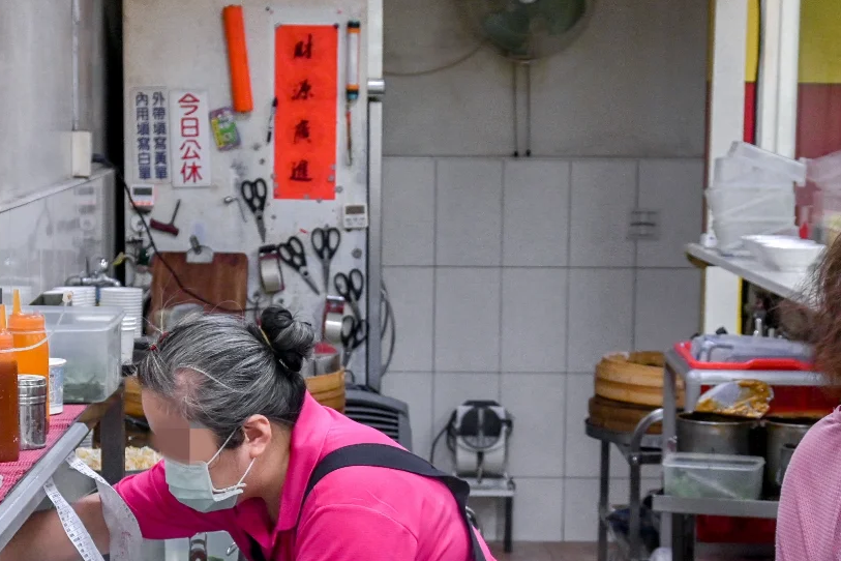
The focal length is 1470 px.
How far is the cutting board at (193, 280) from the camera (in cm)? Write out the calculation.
Endpoints: (151, 284), (247, 284)
True span: about 37.8 cm
Apparent span = 247 - 151 = 96 px
Depth = focal length * true span / apparent span = 1470 * 37.8 / 96 = 578.8 cm
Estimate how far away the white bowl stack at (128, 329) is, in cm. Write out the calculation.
Endpoints: (124, 286), (124, 364)
True span: about 19.6 cm
Apparent span = 364 - 286 = 78 px
Depth = focal length * true span / apparent span = 1470 * 19.6 / 78 = 369.4 cm
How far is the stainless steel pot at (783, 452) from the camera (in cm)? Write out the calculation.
Endpoints: (779, 420), (778, 489)
True span: about 17.2 cm
Apparent span = sqrt((779 - 778)^2 + (489 - 420)^2) = 69 px
Depth = focal length * true span / apparent span = 1470 * 17.2 / 69 = 366.4 cm
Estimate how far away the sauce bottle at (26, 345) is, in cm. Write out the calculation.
Endpoints: (15, 290), (46, 415)
True span: about 18.5 cm
Apparent span = sqrt((46 - 15)^2 + (415 - 290)^2) = 129 px
Depth = focal length * true span / apparent span = 1470 * 18.5 / 129 = 210.8 cm
